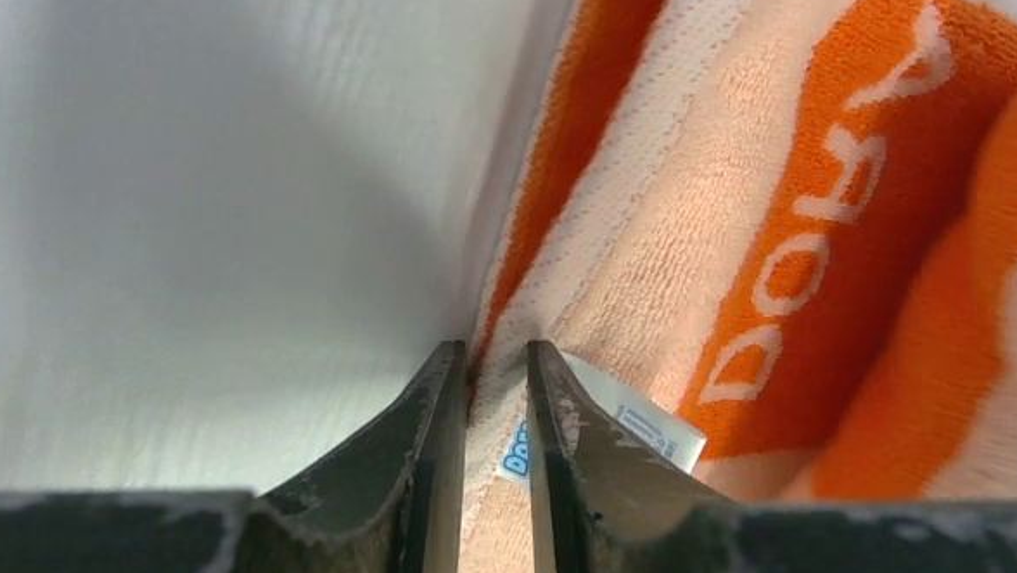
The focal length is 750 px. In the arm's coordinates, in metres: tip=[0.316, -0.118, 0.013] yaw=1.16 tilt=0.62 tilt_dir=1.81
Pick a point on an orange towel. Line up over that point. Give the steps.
Orange towel: at (867, 227)
Going straight down, the gripper lands at: (495, 357)
Error right in the image: about 0.091 m
Error up in the image: about 0.012 m
Image right, in the arm's axes = (cos(yaw), sin(yaw)) = (cos(1.16), sin(1.16)) = (0.399, 0.917)
Image up, in the arm's axes = (-sin(yaw), cos(yaw)) = (-0.917, 0.399)
Move = error right * image right + error up * image up = 0.091 * (0.399, 0.917) + 0.012 * (-0.917, 0.399) = (0.025, 0.088) m
New position = tip + move = (0.316, -0.118) + (0.025, 0.088) = (0.341, -0.030) m
Distance to move = sqrt(0.025^2 + 0.088^2) = 0.091 m
Already lined up (within 0.02 m)? 0.091 >= 0.02, so no
